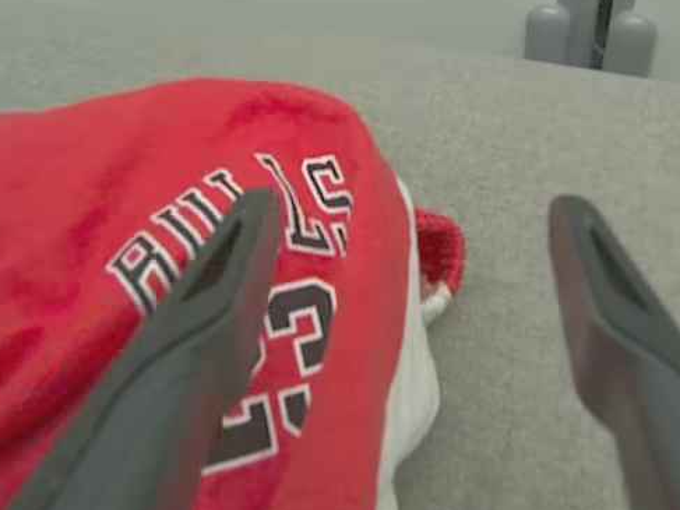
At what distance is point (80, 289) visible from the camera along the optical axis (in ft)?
0.413

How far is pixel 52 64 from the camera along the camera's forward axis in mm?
337

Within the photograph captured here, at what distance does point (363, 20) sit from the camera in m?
0.632

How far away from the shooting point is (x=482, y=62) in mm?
316

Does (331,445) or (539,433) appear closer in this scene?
(331,445)

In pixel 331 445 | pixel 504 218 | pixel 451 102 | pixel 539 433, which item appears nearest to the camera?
pixel 331 445

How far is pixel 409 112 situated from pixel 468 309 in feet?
0.357

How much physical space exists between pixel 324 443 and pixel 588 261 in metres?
0.049

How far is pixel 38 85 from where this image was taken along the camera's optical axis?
0.322m

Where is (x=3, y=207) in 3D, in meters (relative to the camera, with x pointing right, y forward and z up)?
(-0.062, 0.133, 0.009)

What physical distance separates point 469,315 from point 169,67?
0.663 feet

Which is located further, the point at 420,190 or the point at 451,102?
the point at 451,102

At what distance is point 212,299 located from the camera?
84mm

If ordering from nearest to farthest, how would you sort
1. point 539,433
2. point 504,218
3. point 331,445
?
point 331,445 < point 539,433 < point 504,218

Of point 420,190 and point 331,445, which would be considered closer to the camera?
point 331,445

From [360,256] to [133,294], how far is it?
0.041 m

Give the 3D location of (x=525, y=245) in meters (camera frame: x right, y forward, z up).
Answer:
(0.059, 0.216, 0.003)

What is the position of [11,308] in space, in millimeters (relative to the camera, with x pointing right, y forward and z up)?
(-55, 122, -8)

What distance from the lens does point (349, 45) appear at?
334 mm

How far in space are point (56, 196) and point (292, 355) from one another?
5.4 centimetres

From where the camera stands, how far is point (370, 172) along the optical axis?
0.145 meters

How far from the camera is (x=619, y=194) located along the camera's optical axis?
0.749 ft
